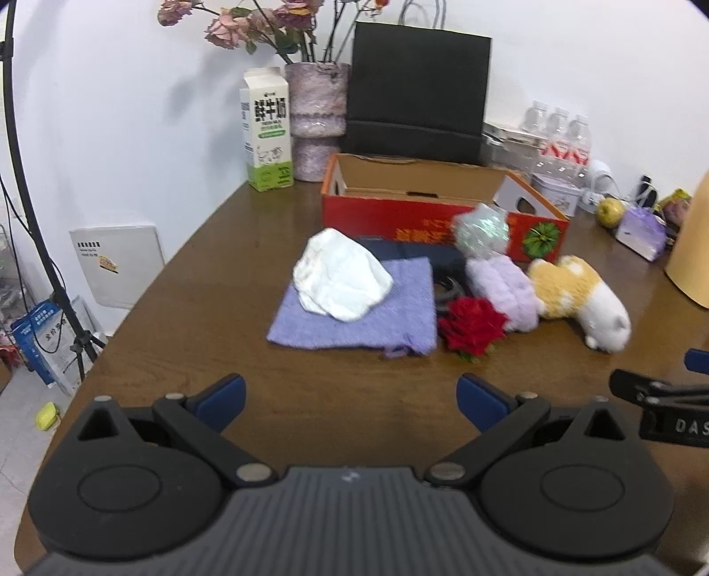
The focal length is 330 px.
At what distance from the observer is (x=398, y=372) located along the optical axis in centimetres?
25.5

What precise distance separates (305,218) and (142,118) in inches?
23.38

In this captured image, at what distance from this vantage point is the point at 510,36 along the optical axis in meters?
0.49

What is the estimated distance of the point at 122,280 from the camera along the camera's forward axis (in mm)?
935

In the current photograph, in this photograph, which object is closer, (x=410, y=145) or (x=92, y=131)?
(x=410, y=145)

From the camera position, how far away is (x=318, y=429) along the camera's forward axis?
21.3 centimetres

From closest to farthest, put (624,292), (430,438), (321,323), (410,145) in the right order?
(430,438), (321,323), (624,292), (410,145)

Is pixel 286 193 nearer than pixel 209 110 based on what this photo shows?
Yes

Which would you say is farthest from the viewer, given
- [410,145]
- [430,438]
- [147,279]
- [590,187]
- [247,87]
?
[147,279]

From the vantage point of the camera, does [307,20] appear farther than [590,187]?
No

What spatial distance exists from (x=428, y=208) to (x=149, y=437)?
1.149 feet

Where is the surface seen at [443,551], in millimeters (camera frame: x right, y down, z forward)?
(14, 39, 38)

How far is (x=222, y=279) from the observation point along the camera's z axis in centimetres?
35.0

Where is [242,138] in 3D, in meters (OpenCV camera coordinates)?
(-0.255, -0.364, 0.676)

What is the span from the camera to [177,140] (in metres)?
0.68

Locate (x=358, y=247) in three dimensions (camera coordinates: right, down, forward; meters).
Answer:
(0.006, -0.046, 0.318)

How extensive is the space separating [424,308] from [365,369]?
0.238 ft

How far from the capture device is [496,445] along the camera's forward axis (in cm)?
6.8

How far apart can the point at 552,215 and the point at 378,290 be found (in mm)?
309

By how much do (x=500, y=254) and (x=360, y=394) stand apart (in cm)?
21.6

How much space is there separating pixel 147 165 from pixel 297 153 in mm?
458

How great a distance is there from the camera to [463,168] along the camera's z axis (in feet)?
1.79

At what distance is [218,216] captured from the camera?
1.607ft
